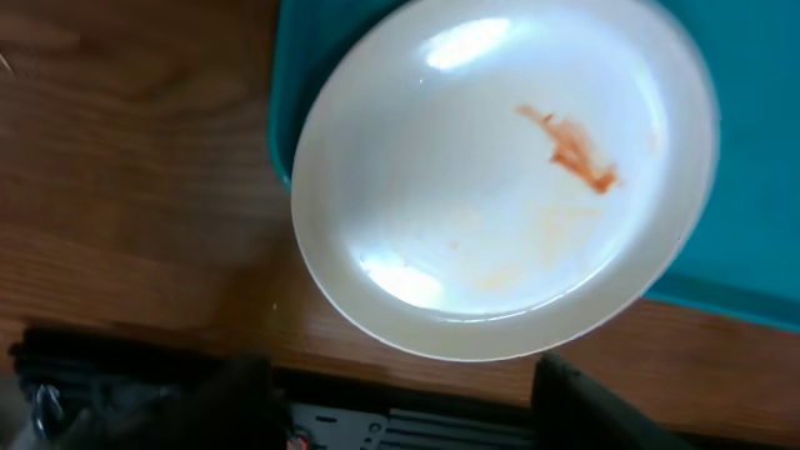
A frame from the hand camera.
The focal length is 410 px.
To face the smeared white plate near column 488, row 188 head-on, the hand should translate 4 cm to the right and 0 cm up.
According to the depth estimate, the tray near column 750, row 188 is 21 cm from the camera.
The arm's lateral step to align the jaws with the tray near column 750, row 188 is 18 cm to the right.
